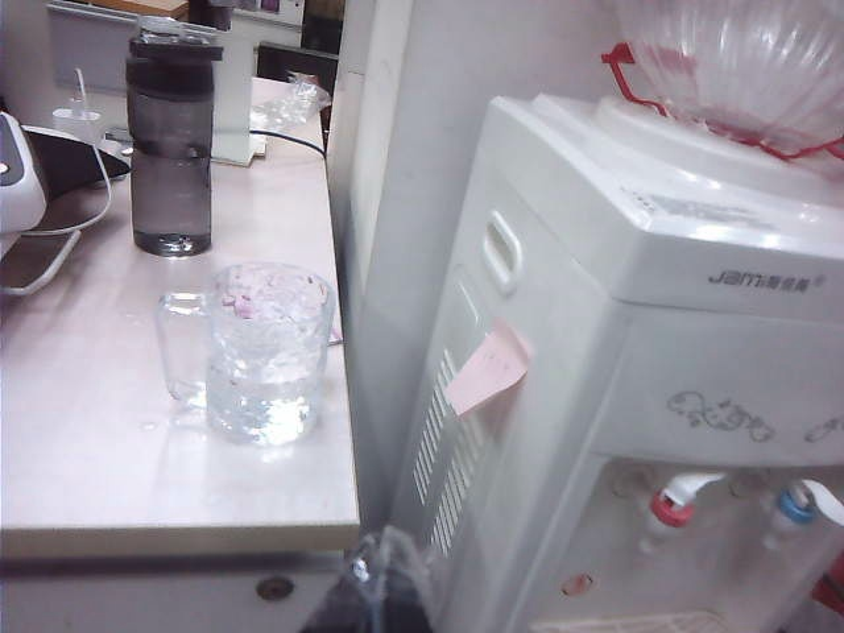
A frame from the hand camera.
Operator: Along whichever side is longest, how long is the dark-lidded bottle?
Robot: 7.7 in
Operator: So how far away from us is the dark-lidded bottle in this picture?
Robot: 21.0 in
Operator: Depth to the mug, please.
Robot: 14.2 in
